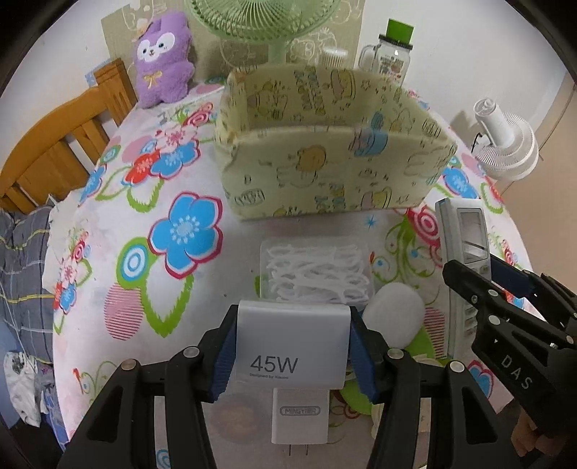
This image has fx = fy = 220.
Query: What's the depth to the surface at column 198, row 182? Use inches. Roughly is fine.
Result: 9 inches.
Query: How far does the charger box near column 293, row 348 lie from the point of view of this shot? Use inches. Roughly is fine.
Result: 4 inches.
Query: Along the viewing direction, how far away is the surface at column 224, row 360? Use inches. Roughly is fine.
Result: 3 inches.
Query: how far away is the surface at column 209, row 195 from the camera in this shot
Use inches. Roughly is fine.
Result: 9 inches.
